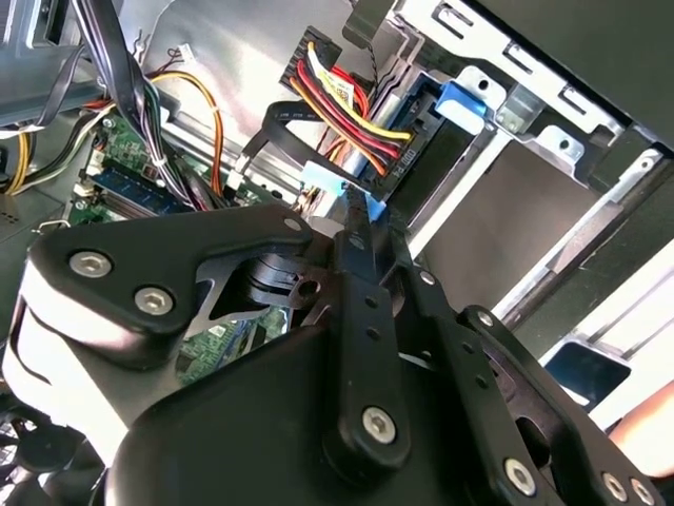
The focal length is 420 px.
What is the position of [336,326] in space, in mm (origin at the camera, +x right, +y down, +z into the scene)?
(0, 15, 84)

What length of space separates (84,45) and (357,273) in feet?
0.625

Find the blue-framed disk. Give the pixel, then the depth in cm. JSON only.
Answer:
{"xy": [460, 104], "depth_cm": 13.5}

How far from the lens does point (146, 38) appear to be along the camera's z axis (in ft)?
0.899

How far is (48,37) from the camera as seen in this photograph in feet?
0.888

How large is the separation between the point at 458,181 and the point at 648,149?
0.193 ft

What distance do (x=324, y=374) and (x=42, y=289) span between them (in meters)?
0.049

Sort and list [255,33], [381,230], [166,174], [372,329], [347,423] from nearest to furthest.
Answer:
1. [347,423]
2. [372,329]
3. [381,230]
4. [166,174]
5. [255,33]

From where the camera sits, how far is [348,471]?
0.061 metres

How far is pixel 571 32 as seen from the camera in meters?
0.114

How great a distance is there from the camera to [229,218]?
0.101 metres

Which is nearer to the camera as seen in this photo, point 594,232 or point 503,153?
point 594,232

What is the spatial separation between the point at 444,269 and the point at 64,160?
279 millimetres

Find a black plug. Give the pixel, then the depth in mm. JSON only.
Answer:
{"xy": [404, 160], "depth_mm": 144}

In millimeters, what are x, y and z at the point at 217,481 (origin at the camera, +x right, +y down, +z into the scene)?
(-15, 30, 54)

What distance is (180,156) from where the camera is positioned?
9.62 inches

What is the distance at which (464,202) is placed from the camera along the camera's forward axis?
297 millimetres

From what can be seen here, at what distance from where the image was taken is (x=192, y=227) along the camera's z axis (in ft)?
0.301
